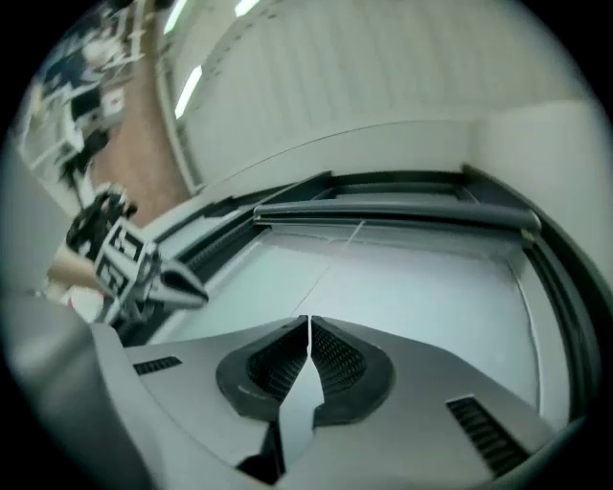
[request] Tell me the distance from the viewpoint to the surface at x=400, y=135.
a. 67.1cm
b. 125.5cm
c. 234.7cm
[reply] a
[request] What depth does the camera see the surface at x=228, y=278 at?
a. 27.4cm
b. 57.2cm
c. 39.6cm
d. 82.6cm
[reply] c
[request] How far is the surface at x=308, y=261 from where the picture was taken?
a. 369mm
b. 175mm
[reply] a
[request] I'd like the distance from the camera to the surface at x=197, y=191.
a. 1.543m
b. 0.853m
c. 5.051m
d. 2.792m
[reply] d
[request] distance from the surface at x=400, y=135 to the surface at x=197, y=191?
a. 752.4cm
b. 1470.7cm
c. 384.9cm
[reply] c
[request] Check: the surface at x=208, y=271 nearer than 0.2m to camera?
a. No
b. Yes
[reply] a
